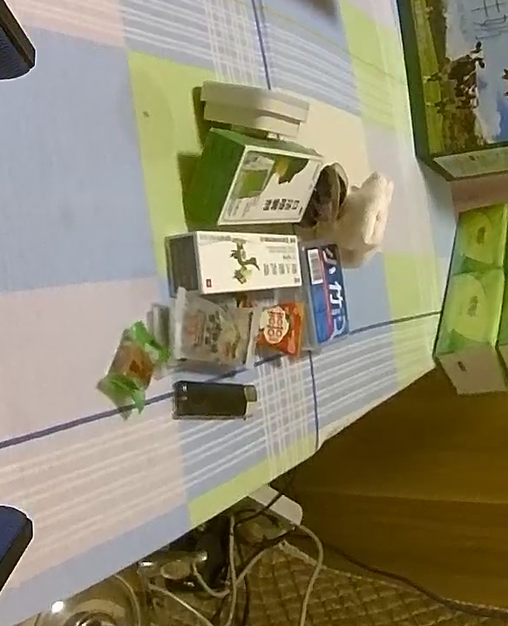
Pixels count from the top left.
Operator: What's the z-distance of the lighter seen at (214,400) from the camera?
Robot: 434 mm.
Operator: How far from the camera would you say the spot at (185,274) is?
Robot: 408 mm.
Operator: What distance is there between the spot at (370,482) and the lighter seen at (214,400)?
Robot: 713 mm.
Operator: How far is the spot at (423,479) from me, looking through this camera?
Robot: 1015 mm.
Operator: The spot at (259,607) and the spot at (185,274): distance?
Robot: 752 mm.
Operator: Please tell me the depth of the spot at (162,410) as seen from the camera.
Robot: 402 mm.
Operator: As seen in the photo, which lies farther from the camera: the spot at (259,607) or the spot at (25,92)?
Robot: The spot at (259,607).
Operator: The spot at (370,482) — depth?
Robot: 1072 mm.
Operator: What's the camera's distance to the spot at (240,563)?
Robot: 964 mm.
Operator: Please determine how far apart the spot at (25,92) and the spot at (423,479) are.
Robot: 887 mm.
